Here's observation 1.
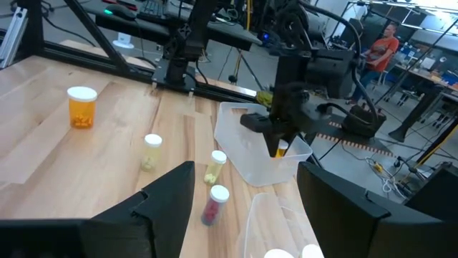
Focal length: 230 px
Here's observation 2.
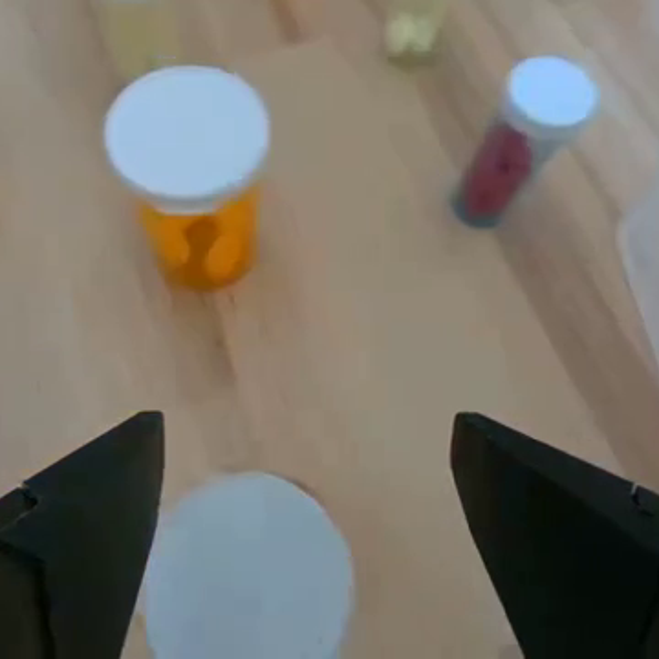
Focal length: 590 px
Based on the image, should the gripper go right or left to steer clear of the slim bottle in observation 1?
right
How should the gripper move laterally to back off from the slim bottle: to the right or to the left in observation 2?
left
